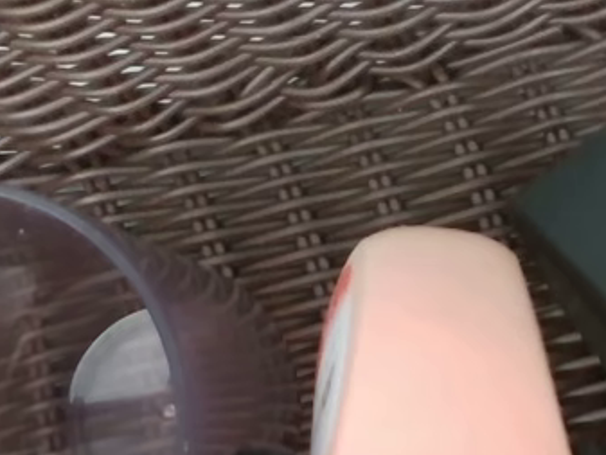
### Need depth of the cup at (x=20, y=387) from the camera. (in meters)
Depth: 0.244 m.

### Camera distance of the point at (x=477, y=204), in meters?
Roughly 0.238 m from the viewpoint.

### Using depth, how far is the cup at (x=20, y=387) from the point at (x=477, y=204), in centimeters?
It comes to 10.7 cm.

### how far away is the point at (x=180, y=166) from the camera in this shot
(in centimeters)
The point at (x=180, y=166) sits about 25.3 cm away.

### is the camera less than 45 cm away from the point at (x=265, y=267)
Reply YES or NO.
YES

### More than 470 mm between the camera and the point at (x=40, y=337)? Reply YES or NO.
NO

